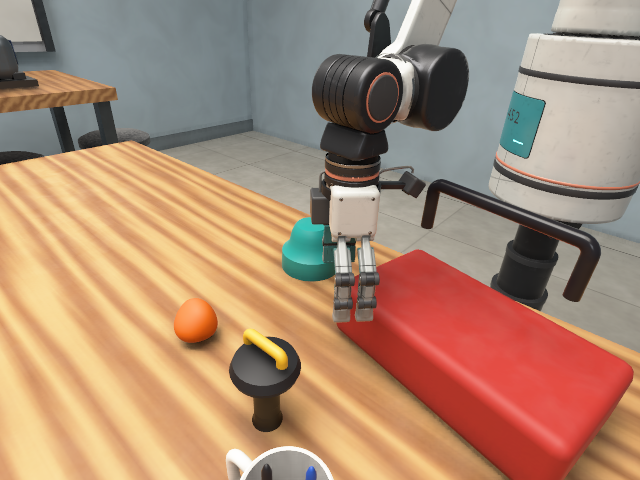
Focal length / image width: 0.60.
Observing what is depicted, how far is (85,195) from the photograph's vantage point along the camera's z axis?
0.97 meters

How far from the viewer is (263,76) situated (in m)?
4.18

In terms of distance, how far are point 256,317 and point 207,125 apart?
12.824ft

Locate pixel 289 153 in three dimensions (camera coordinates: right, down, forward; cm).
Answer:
(-30.4, -86.1, 389.1)

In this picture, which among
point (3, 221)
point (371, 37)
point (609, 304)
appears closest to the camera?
point (371, 37)

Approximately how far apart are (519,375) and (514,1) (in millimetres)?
2887

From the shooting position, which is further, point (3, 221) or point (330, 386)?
point (3, 221)

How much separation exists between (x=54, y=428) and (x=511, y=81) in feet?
10.05

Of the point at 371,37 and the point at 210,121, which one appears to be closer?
the point at 371,37

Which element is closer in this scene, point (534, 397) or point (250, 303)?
point (534, 397)

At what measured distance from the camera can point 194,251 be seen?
0.77 meters

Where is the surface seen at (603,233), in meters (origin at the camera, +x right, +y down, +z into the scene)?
(1.920, -0.044, 2.647)

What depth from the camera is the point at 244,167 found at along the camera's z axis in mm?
3482

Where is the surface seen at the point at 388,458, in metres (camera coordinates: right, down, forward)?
(0.074, 0.236, 0.422)

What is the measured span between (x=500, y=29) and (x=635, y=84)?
7.717 feet

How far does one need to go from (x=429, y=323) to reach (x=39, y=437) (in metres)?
0.46

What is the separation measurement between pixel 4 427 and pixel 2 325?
196 millimetres

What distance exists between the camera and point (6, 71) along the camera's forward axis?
5.783ft

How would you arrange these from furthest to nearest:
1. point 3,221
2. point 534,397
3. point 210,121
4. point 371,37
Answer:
point 210,121 → point 3,221 → point 371,37 → point 534,397

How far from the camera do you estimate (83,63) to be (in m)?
3.07

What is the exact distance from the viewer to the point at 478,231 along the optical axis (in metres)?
2.60

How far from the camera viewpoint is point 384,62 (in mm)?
370

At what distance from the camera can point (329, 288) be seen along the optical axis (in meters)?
0.68
